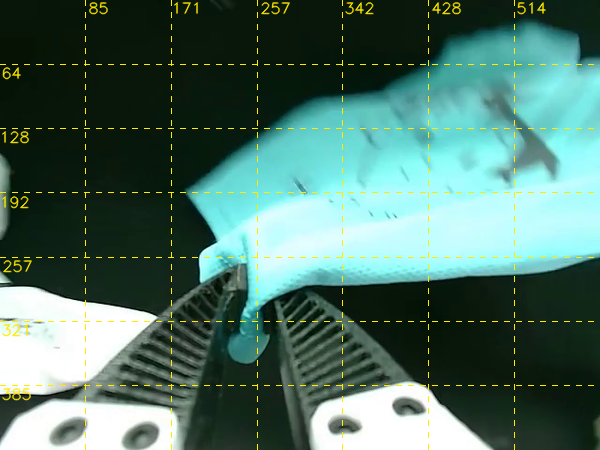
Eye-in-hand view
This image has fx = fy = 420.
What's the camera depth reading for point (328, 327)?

105 millimetres.

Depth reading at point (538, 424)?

278 millimetres.

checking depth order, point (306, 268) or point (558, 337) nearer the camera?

Point (306, 268).

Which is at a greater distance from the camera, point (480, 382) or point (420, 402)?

Point (480, 382).

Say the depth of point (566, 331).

287 millimetres.

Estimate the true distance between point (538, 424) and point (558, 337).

59 millimetres.

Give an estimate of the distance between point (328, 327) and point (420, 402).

31 millimetres.

